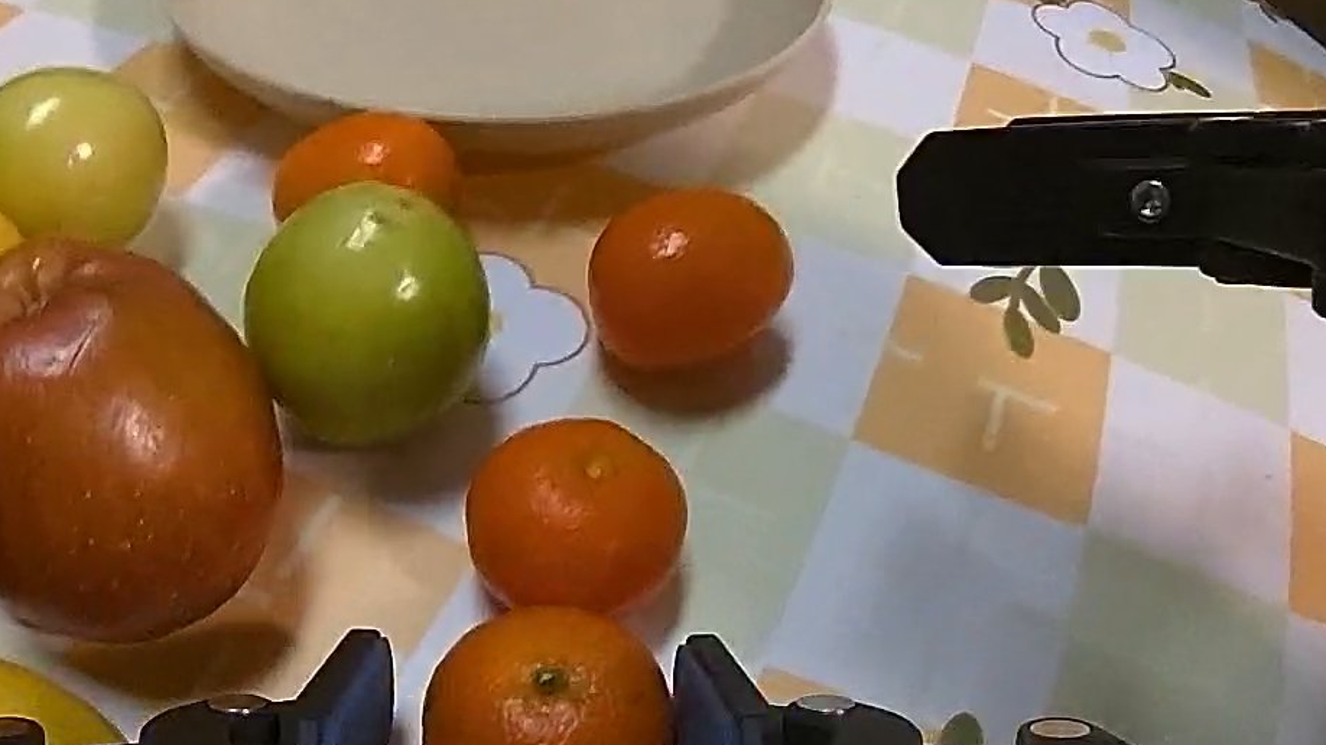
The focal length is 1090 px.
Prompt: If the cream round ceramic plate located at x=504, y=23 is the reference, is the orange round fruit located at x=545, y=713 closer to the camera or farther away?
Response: closer

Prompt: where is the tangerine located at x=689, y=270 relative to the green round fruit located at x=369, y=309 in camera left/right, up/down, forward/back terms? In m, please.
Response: right by 0.057, up by 0.010, forward by 0.025

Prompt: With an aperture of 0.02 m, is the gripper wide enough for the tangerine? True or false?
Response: False.

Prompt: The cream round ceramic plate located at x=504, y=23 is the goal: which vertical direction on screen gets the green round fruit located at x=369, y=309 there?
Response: up

